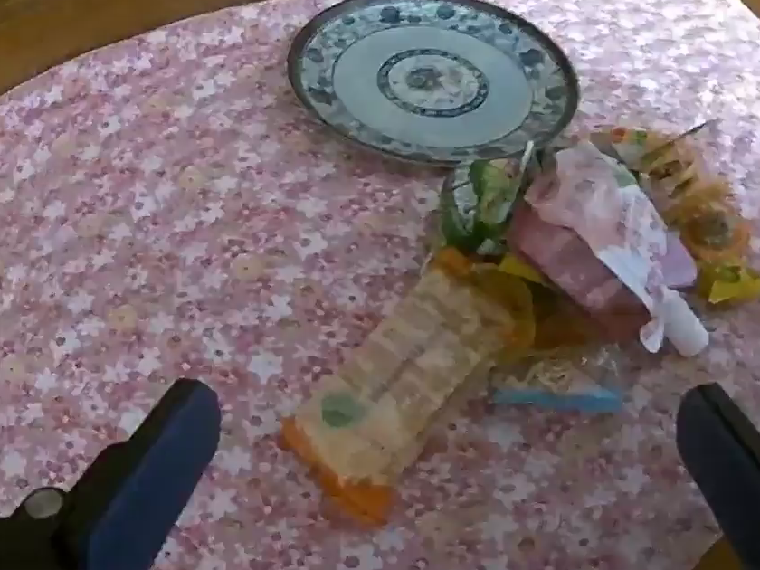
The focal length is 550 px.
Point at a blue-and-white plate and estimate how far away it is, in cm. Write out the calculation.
Position in the image: (446, 80)
Endpoints: (289, 52), (577, 103)
Apparent size = √((577 − 289)² + (103 − 52)²) = 292 px
Actual size ≈ 17.6 cm
Distance from the camera = focal length × actual size ÷ apparent size = 550 × 17.6 ÷ 292 = 33.2 cm
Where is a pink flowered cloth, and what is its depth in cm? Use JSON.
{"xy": [144, 218], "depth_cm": 24.6}
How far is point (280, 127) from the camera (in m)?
0.295
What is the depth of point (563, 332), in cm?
21.8
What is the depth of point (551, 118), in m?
0.314
